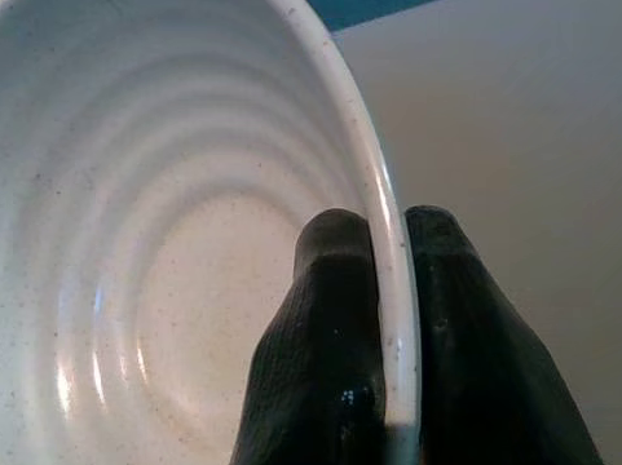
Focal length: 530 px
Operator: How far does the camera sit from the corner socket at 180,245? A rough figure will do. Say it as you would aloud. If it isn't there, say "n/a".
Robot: n/a
